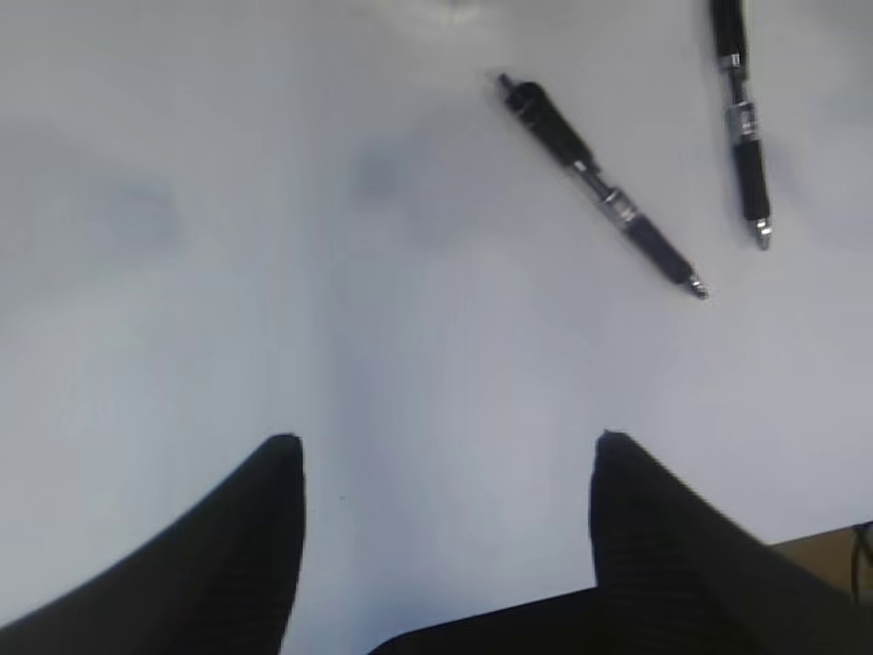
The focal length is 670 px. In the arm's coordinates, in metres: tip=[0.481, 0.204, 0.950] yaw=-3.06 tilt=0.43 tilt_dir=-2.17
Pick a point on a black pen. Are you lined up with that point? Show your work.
Black pen: at (525, 98)
Where the gripper would land: (332, 363)
Error right in the picture ≈ 0.085 m
Error up in the picture ≈ 0.116 m
Picture right, in the arm's axes = (cos(yaw), sin(yaw)) = (cos(-3.06), sin(-3.06)) = (-0.997, -0.082)
Picture up, in the arm's axes = (-sin(yaw), cos(yaw)) = (0.082, -0.997)
Move = error right · picture right + error up · picture up = 0.085 · (-0.997, -0.082) + 0.116 · (0.082, -0.997) = (-0.075, -0.123) m
Goal = tip + move = (0.481, 0.204) + (-0.075, -0.123) = (0.406, 0.081) m
Length of the move = √((-0.075)² + (-0.123)²) = 0.144 m
Lined up (within 0.02 m)? 0.144 ≥ 0.02, so no
